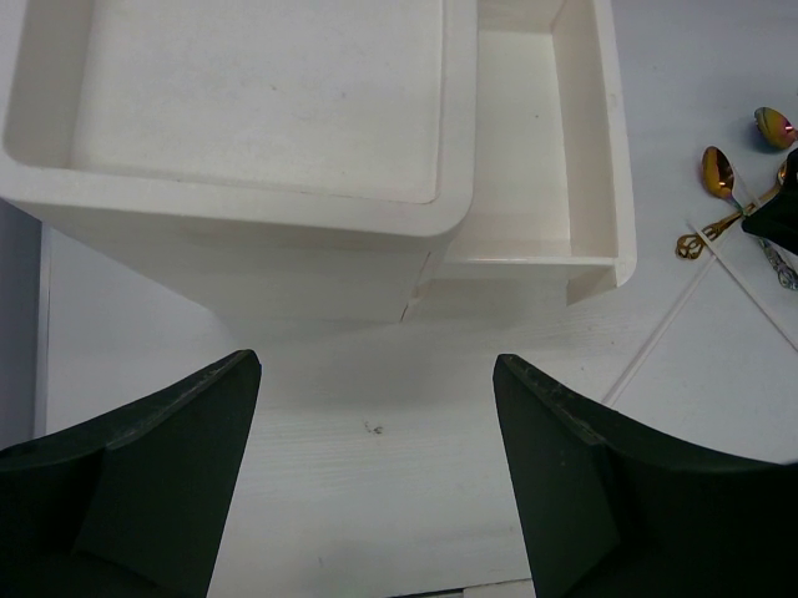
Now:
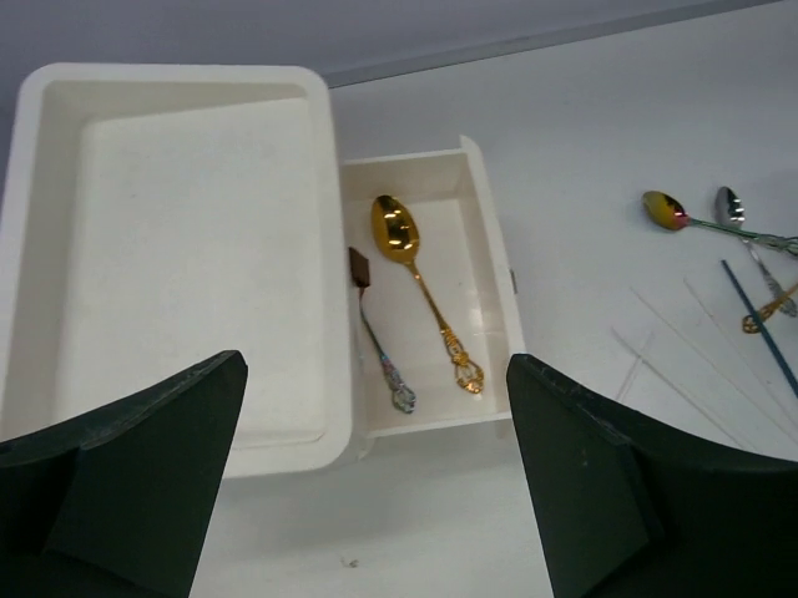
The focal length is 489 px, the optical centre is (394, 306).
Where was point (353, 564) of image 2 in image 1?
[377, 431]
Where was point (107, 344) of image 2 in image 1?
[149, 59]
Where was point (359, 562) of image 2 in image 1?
[384, 429]
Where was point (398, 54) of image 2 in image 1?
out of view
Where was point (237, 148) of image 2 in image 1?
out of view
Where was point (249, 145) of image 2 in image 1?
out of view
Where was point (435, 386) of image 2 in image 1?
[505, 238]
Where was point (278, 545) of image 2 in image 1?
[295, 401]
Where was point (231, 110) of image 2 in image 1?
out of view
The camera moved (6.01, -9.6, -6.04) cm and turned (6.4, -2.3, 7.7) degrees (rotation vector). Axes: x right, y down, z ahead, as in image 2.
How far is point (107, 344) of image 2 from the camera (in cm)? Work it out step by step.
Same point in image 1: (149, 59)
Lens distortion: small
Corrected for the turn = (149, 59) rotated by (-6.4, 2.3, -7.7) degrees = (158, 159)
Parallax in y = 159 - 344 = -185 px
Pixels from centre = 159 - 306 = -147 px
Depth = (focal length · move down - pixels from centre · move ahead) / parallax = (489 · (-9.6) - (-147) · (-6.04)) / (-185) = (-4694.4 - 887.88) / (-185) = -5582.28 / (-185) = 30.2 cm
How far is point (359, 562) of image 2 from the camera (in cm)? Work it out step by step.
Same point in image 1: (384, 429)
Lens distortion: small
Corrected for the turn = (384, 429) rotated by (-6.4, 2.3, -7.7) degrees = (425, 488)
Parallax in y = 488 - 562 = -74 px
Pixels from centre = 488 - 306 = 182 px
Depth = (focal length · move down - pixels from centre · move ahead) / parallax = (489 · (-9.6) - 182 · (-6.04)) / (-74) = (-4694.4 - (-1099.28)) / (-74) = -3595.12 / (-74) = 48.6 cm
